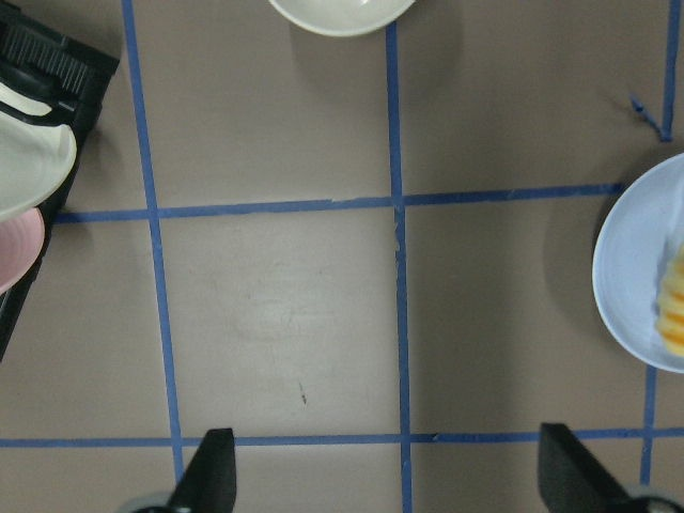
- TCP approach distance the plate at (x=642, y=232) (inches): 12.0
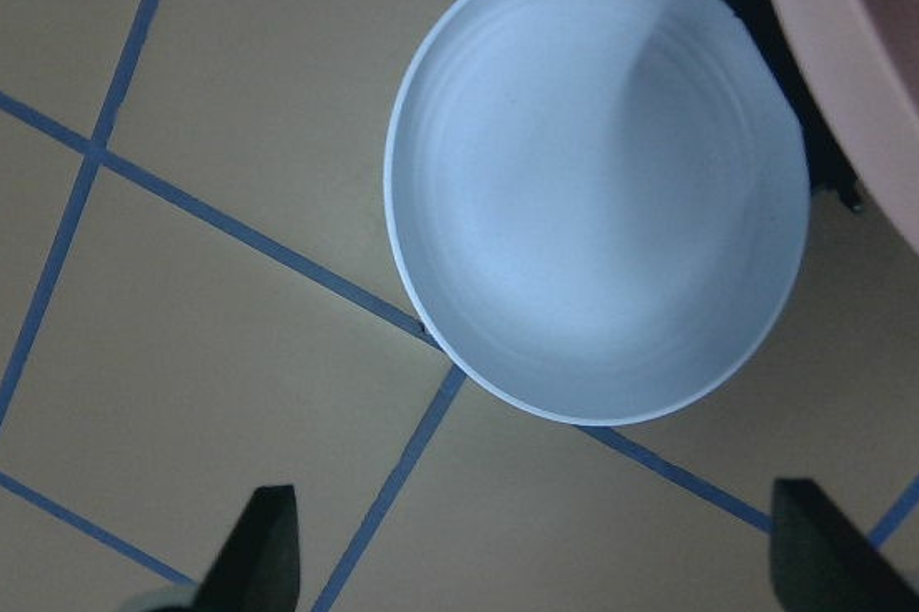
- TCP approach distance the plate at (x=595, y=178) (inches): 8.6
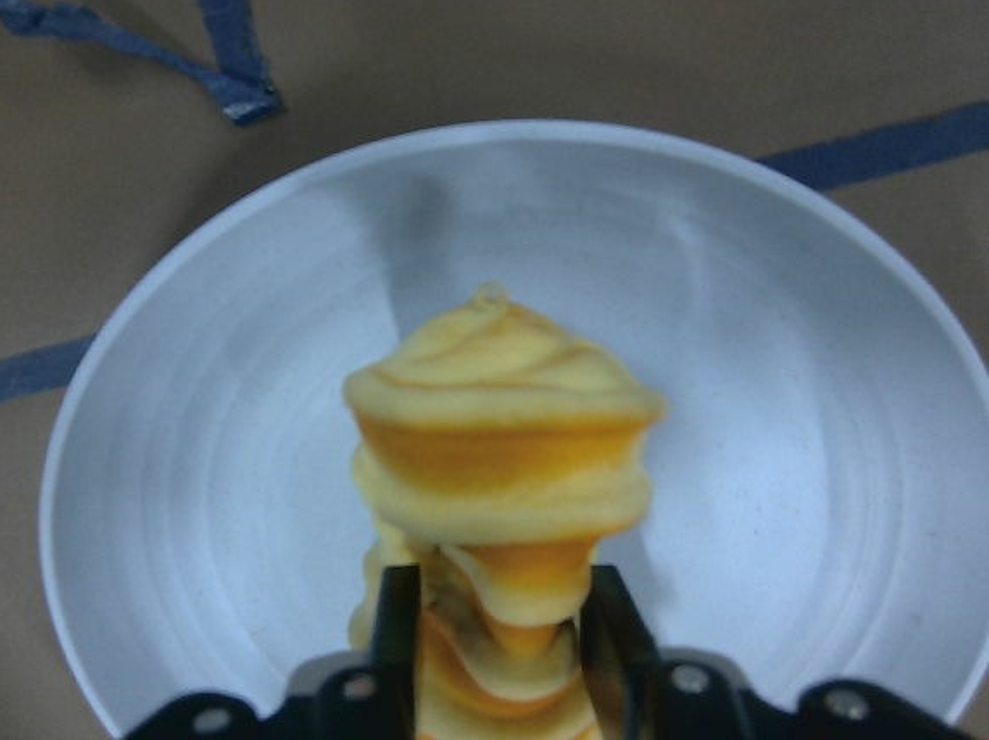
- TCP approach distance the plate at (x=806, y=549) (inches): 1.1
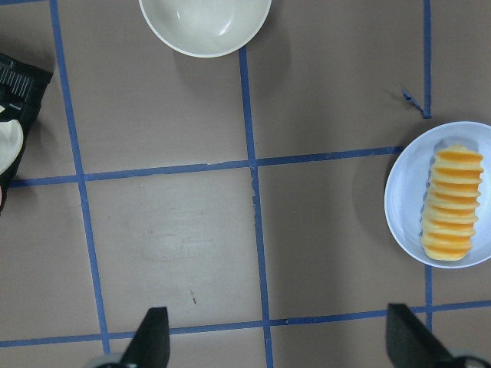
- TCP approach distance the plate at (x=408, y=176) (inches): 13.2
